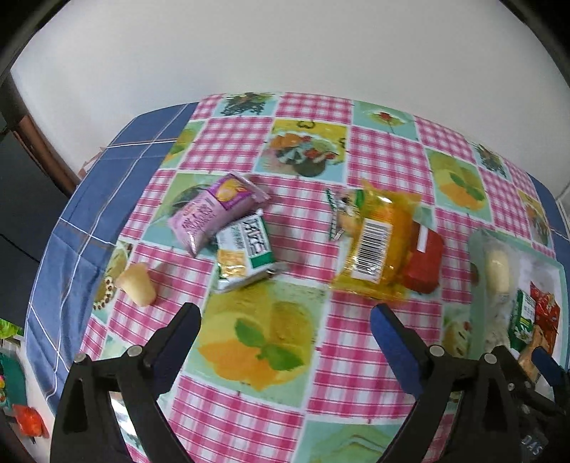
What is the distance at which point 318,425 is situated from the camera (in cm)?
14.1

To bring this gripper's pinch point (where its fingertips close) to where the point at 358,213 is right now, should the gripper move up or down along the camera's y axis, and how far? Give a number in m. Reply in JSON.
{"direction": "up", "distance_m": 0.063}

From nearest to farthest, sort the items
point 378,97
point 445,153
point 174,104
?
point 445,153
point 378,97
point 174,104

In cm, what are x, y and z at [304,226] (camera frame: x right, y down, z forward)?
(2.2, -2.0, 23.4)

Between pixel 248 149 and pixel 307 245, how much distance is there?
171 millimetres

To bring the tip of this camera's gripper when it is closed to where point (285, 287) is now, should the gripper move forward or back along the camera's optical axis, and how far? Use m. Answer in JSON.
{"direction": "forward", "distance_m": 0.075}

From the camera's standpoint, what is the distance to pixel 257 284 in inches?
8.21

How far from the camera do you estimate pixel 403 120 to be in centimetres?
29.4

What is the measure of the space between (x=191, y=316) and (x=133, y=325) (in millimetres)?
171

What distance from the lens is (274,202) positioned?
0.823 ft

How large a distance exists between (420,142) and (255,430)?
1.411ft

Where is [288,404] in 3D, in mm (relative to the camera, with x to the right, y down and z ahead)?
(4, 138, 154)

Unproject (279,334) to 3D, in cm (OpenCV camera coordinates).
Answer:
(-0.4, 8.0, 18.5)

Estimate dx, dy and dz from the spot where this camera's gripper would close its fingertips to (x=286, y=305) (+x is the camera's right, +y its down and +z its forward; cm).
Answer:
(0.3, 2.1, 6.7)

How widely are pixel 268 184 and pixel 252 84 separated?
25.6cm

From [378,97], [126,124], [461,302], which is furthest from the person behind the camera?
[126,124]

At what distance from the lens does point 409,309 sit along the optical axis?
183mm

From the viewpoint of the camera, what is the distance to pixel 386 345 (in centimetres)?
8.7

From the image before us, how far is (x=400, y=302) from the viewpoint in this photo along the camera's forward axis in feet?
0.615

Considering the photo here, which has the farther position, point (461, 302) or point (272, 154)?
point (272, 154)

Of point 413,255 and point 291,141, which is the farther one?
point 291,141

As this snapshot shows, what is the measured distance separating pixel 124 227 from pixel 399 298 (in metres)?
0.357

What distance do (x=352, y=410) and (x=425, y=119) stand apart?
458 millimetres

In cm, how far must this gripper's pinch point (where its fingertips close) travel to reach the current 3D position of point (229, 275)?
7.5

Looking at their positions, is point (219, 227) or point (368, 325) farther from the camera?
point (219, 227)

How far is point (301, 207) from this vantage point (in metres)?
0.244

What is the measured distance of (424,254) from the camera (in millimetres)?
179
